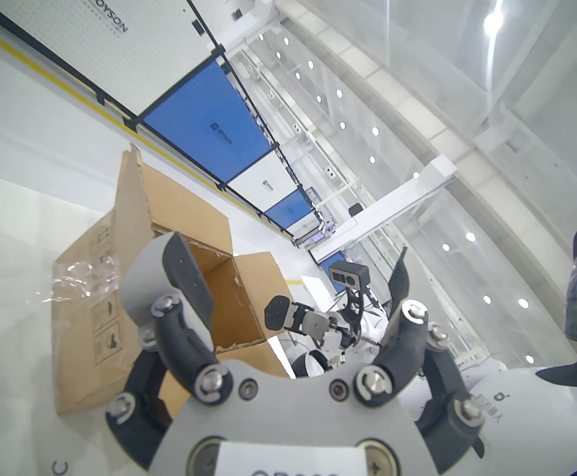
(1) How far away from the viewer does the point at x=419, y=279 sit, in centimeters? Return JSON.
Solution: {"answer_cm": 9.9}
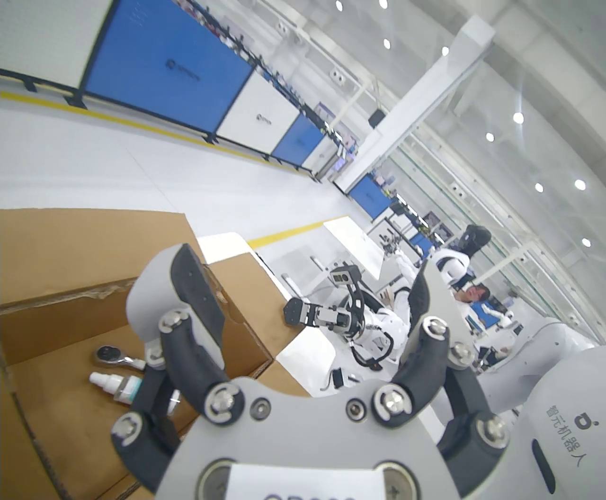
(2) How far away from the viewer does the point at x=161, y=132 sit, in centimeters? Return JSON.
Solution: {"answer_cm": 232.7}
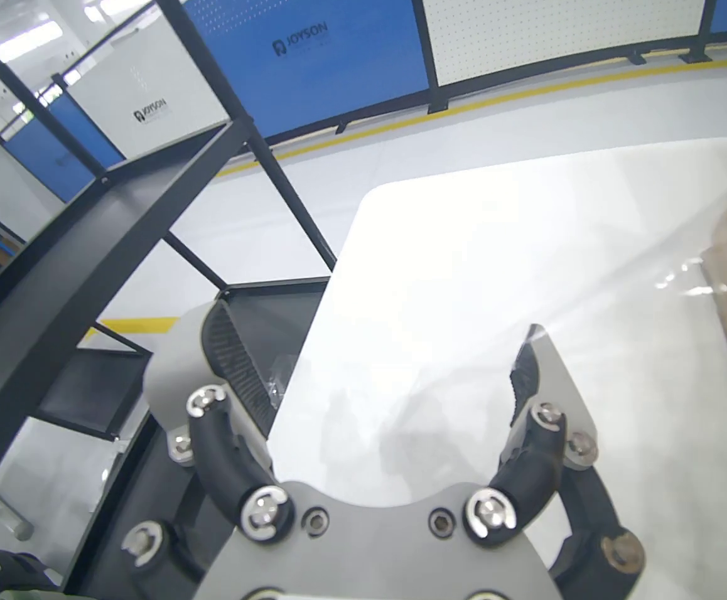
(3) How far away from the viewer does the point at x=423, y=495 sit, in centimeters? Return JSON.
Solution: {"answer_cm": 16.7}
